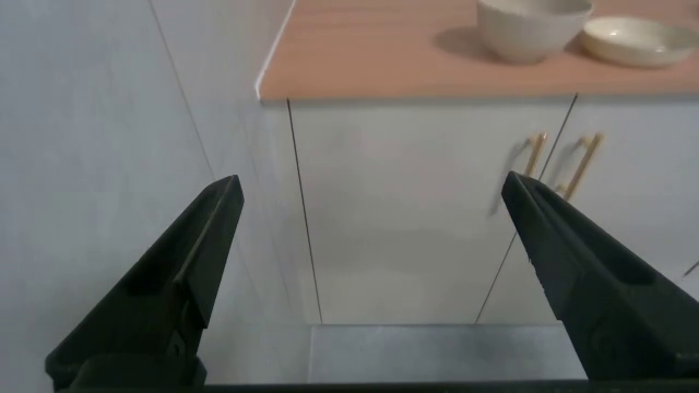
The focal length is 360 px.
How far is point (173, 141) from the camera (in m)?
0.23
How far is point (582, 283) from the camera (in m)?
0.08
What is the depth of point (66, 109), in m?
0.15
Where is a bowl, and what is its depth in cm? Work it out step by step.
Position in the image: (528, 27)
Edge pixels: (480, 32), (579, 32)
Span in the image = 579 - 480 = 99 px
True span ≈ 11.8 cm
Distance = focal length · true span / span in the image = 360 · 11.8 / 99 = 42.9 cm
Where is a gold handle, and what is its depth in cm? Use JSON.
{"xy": [591, 142], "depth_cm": 50.3}
